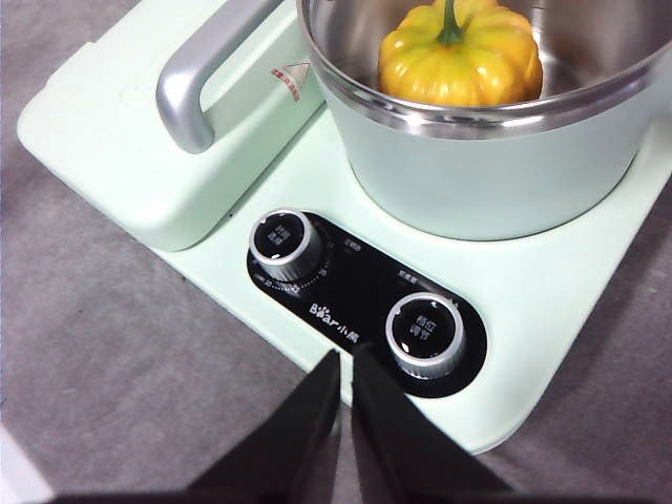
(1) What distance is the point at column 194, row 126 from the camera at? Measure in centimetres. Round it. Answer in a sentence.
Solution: Its depth is about 24 cm.
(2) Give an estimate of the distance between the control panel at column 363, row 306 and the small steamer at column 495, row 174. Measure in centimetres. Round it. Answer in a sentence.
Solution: I get 9 cm.
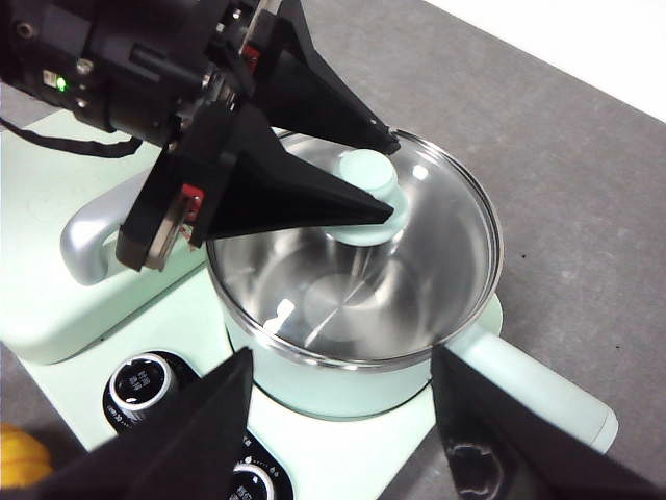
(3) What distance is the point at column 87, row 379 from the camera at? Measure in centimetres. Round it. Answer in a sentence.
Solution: Its depth is about 28 cm.
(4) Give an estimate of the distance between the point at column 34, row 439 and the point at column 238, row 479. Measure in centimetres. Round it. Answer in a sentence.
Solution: I get 14 cm.
